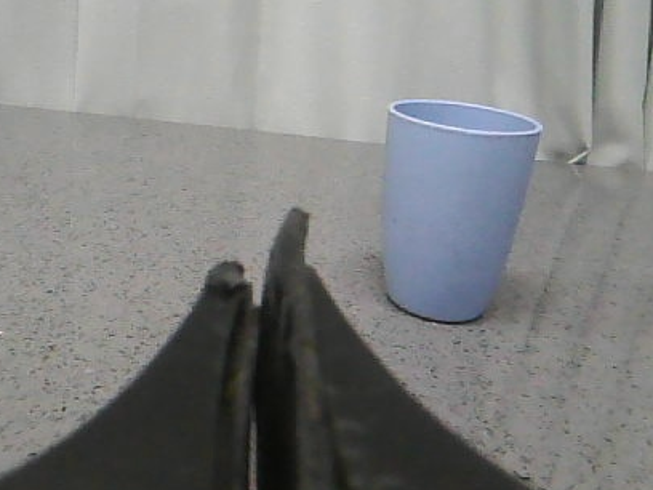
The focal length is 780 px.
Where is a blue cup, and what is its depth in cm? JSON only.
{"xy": [456, 159], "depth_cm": 37.8}
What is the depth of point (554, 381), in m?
0.364
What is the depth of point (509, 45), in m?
0.780
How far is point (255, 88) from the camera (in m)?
0.798
